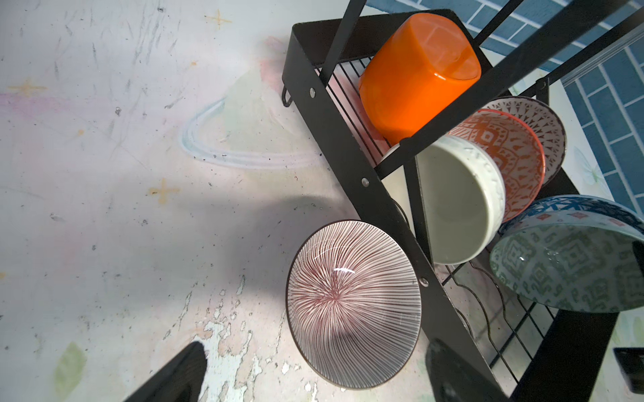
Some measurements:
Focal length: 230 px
1. In photo terms, if a rope tied to the plain cream bowl at 461,179 is pulled rightwards, does the plain cream bowl at 461,179 move away from the centre or toward the centre?
Options: toward the centre | away from the centre
away from the centre
2. If someone looks at a mirrored copy of this photo, which side, right or left, should they search for the plain cream bowl at 461,179?
Options: right | left
left
